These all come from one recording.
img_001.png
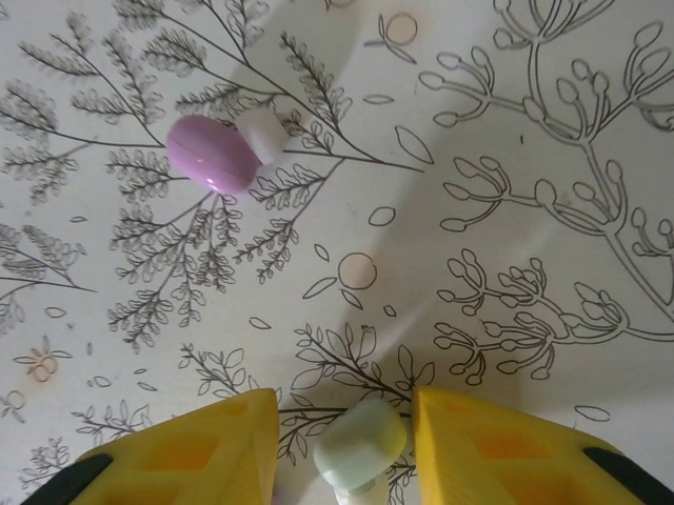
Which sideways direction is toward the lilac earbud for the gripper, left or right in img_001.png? Left
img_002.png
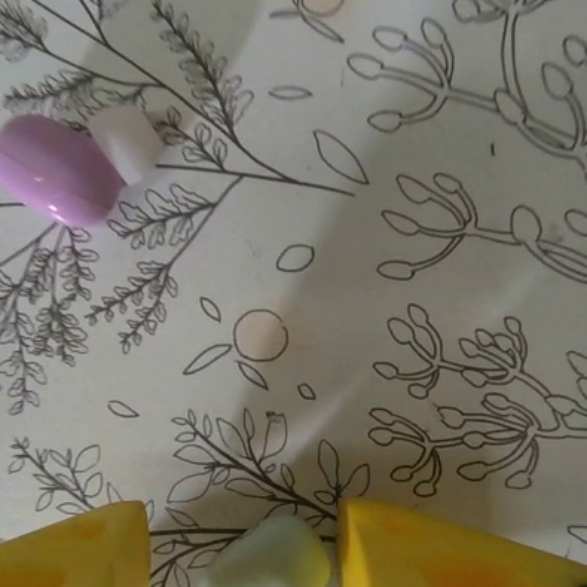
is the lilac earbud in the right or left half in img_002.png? Left
